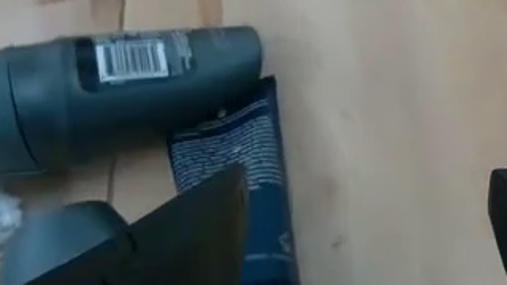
The gripper is, relative to the flat dark blue sachet at (268, 214) in this image, on the right.
Going from the barcode label at (133, 59) to the flat dark blue sachet at (268, 214) in camera left/right, up/down and forward/back terms: 48 millimeters right, 48 millimeters down and 19 millimeters back.
